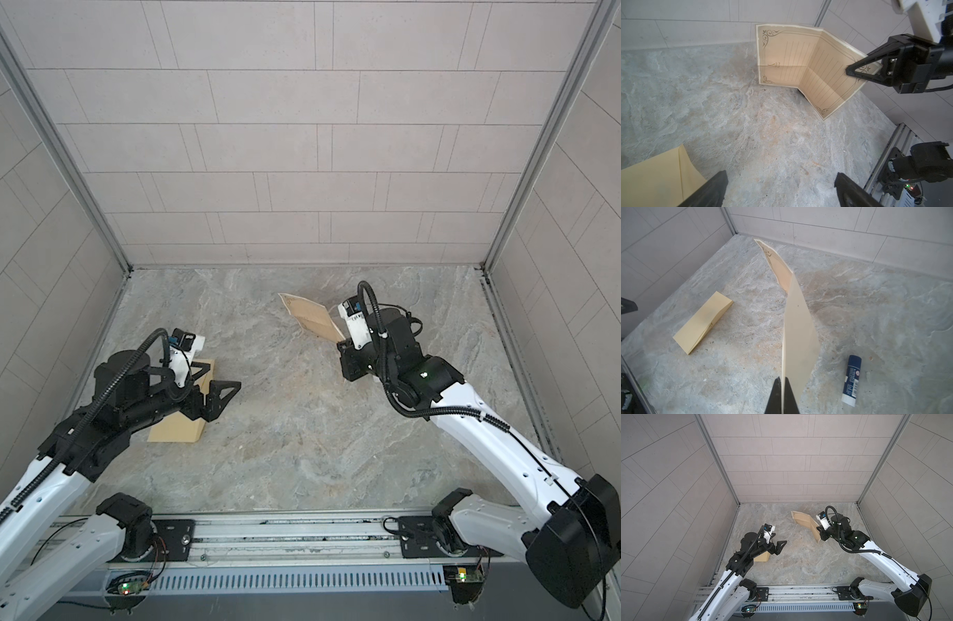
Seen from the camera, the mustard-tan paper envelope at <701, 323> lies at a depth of forty-two centimetres.
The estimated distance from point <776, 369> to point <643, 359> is forty-seven centimetres.
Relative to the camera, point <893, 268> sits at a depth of thirty-eight centimetres.
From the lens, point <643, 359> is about forty centimetres away.
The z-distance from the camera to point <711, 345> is thirty-eight centimetres.
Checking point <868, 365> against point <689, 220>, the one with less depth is point <868, 365>.
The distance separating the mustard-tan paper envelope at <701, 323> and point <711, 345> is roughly ten centimetres.
